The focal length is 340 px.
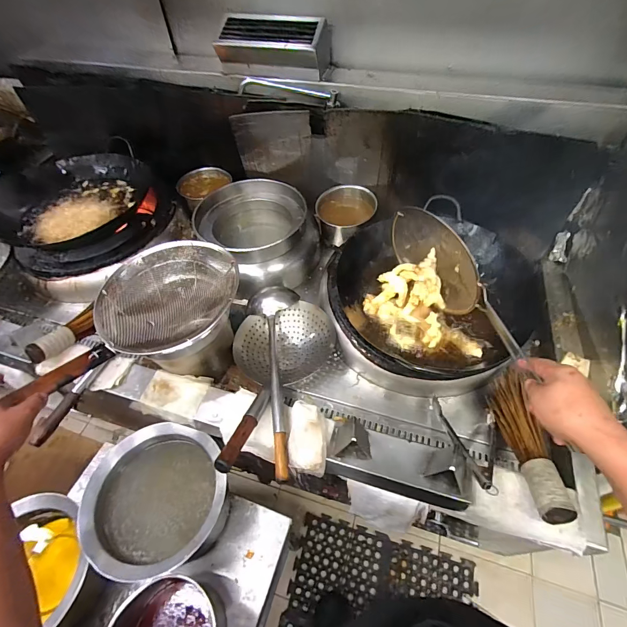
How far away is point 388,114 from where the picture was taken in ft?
2.884

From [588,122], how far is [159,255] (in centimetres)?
97.7

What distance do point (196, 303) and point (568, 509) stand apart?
2.463 ft

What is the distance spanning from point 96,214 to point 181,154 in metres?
0.420

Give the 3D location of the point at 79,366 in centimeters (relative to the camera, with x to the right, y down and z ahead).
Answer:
(-39.5, 8.9, 58.1)

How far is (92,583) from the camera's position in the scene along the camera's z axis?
714mm

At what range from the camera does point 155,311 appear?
70.5 centimetres

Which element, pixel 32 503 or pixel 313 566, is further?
pixel 313 566

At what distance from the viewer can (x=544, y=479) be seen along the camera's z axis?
0.583 meters

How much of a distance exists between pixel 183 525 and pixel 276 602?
67.0 centimetres

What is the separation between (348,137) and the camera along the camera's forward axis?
3.100 ft

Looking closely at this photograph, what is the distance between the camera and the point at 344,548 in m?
1.228

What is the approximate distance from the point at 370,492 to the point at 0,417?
585 millimetres

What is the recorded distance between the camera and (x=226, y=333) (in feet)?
2.643

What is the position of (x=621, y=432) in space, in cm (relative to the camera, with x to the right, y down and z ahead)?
(31.5, 12.2, 35.2)

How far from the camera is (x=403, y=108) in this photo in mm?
850

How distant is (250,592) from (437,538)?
2.513 ft

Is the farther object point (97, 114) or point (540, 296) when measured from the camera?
point (97, 114)

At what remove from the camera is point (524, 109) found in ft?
2.595

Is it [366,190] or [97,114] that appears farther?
[97,114]

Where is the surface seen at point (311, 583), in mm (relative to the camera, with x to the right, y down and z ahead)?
(-6, 926, 1177)

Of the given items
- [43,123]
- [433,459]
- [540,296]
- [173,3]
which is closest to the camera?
[433,459]

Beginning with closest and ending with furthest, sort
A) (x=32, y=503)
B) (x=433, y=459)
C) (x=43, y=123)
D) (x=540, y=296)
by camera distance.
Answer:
(x=433, y=459)
(x=32, y=503)
(x=540, y=296)
(x=43, y=123)
